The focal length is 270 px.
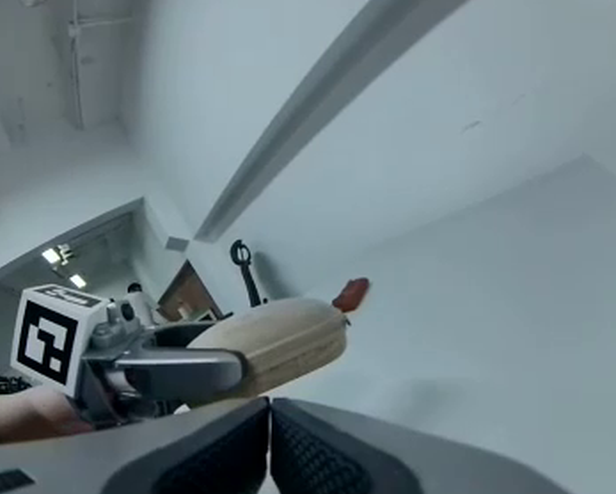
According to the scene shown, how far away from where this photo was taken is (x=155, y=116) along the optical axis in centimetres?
188.9

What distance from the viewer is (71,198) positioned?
6.524 feet

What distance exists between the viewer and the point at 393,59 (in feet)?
2.853

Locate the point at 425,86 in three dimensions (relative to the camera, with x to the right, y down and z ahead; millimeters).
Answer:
(419, -559, 849)

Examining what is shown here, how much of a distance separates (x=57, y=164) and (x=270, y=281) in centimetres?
246.7

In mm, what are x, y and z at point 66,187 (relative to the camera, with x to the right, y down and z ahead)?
(-2319, -622, 1979)

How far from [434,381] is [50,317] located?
1.325 feet

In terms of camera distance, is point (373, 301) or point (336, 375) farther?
point (373, 301)

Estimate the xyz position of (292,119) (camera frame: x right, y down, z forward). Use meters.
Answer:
(-0.068, -0.623, 1.256)

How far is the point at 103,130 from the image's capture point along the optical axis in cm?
230.8

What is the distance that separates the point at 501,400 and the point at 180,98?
2080mm

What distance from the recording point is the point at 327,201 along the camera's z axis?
1.386 meters

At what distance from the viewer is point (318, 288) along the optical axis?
1.035 m

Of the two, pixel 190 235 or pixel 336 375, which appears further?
pixel 190 235

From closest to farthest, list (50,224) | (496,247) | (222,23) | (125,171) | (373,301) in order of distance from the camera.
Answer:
(496,247)
(373,301)
(222,23)
(50,224)
(125,171)

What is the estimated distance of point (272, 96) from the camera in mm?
1133

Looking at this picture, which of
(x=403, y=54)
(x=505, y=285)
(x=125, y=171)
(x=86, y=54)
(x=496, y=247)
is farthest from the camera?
(x=125, y=171)

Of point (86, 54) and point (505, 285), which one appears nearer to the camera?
point (505, 285)

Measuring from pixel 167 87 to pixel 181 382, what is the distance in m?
2.115

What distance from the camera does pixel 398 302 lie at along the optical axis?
56.9 centimetres

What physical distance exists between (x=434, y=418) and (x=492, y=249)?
16.19 inches

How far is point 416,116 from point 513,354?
0.900 m

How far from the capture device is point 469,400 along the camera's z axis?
24.8 centimetres
